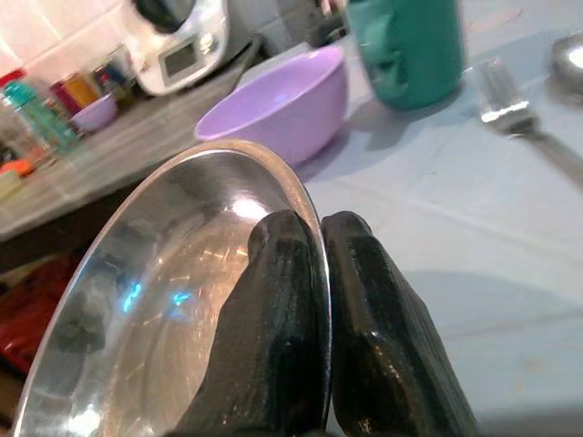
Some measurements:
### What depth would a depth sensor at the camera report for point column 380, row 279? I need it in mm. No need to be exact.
66 mm

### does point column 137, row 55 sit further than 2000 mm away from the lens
No

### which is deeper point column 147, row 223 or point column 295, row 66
Point column 295, row 66

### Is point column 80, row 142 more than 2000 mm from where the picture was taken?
No

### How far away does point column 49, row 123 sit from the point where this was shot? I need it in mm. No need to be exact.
968 mm

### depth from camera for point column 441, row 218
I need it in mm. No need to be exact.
181 mm

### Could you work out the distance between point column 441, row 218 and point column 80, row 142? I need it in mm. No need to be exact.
1068 mm

